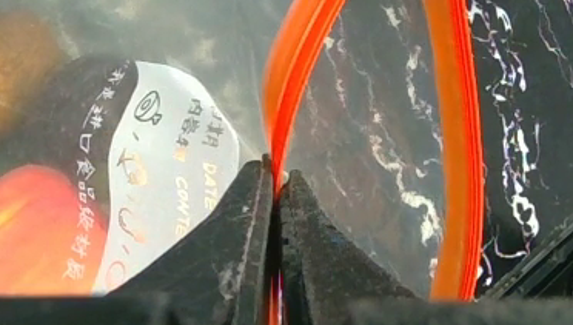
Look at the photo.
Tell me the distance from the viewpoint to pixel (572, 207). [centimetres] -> 60.7 cm
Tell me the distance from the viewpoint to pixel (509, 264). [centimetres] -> 56.1 cm
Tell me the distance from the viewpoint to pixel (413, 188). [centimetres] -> 50.2 cm
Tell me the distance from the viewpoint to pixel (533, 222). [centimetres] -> 57.7 cm
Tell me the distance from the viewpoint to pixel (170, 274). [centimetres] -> 8.6 cm
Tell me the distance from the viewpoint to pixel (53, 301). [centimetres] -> 3.4 cm
